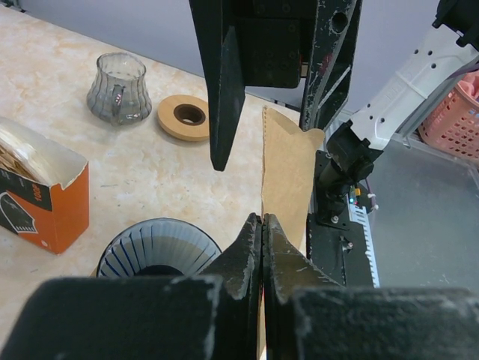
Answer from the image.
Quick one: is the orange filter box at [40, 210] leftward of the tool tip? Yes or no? Yes
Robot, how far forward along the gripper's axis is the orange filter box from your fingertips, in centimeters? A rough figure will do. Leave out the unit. 12
